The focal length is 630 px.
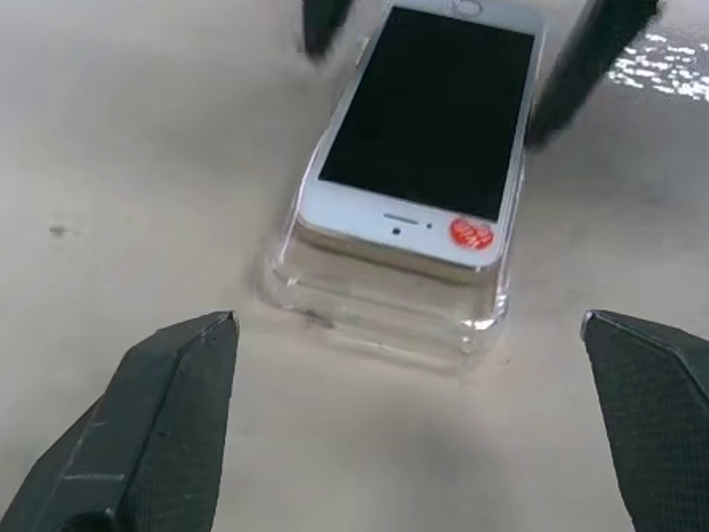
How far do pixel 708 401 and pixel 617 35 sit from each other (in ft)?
0.40

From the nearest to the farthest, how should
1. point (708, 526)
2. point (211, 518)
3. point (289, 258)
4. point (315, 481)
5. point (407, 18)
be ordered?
point (708, 526), point (211, 518), point (315, 481), point (289, 258), point (407, 18)

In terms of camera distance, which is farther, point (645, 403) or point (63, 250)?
point (63, 250)

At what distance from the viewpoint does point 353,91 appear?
18.7cm

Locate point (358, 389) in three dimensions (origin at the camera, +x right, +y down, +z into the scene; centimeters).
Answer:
(0.1, 2.6, 13.2)

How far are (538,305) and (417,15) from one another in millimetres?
117

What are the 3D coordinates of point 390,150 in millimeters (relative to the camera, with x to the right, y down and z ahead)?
(10, -31, 171)

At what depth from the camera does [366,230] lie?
15.3cm

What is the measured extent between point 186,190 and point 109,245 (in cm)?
2.5

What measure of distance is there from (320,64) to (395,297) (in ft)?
0.32

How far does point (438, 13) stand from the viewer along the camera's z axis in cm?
22.1

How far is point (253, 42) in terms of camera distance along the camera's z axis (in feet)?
0.69

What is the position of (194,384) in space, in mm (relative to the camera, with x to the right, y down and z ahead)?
(-20, 15, 78)

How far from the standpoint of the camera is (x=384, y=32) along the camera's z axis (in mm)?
209

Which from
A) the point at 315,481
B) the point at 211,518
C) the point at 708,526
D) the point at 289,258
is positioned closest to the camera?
the point at 708,526

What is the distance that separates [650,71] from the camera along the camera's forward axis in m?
0.24

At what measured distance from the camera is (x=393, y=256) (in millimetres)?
151

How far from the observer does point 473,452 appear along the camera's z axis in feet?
0.41

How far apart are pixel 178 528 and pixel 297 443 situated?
0.173 feet

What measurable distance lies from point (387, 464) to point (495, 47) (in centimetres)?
14.8

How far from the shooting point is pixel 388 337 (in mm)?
141

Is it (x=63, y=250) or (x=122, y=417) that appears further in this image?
(x=63, y=250)
